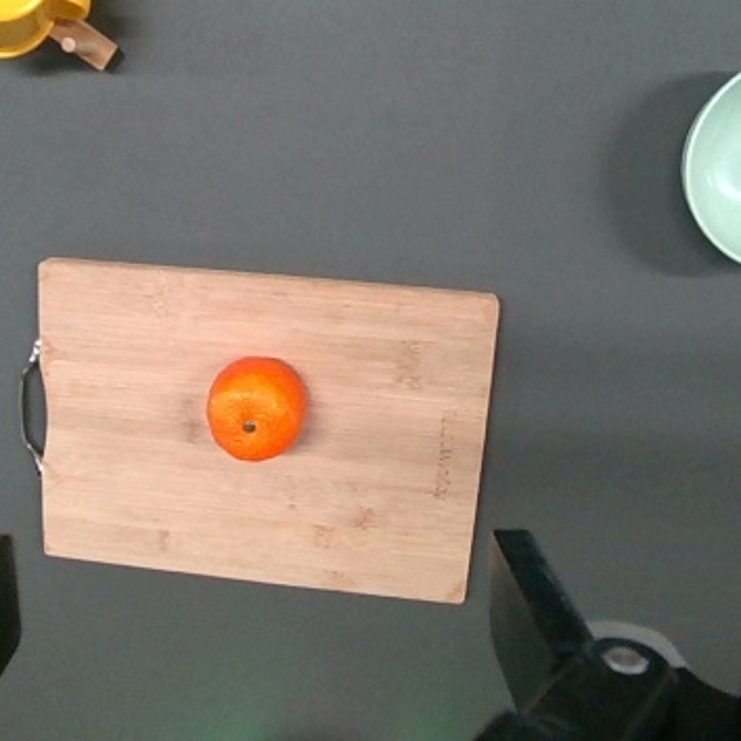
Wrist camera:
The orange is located 37.4 centimetres from the end effector's fingertips.
